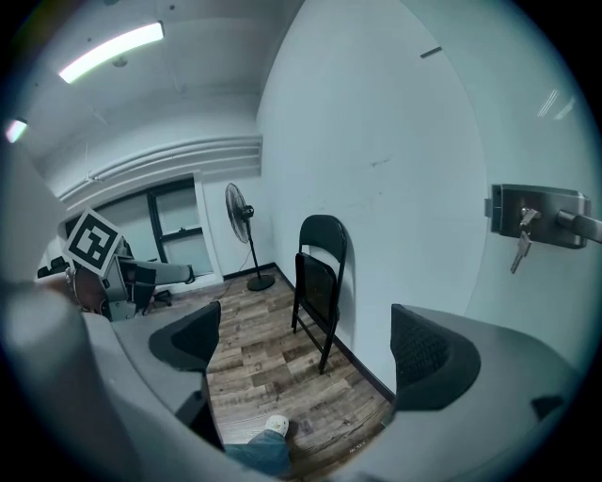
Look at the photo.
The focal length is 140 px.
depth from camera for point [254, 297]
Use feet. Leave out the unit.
5.4
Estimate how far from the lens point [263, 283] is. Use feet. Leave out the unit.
6.3
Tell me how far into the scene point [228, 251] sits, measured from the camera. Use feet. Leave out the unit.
7.0
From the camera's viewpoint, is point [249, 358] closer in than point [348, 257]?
nope
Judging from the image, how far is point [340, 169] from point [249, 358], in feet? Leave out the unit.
4.5
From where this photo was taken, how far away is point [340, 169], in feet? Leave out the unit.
1.9
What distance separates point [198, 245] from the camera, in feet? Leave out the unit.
6.9
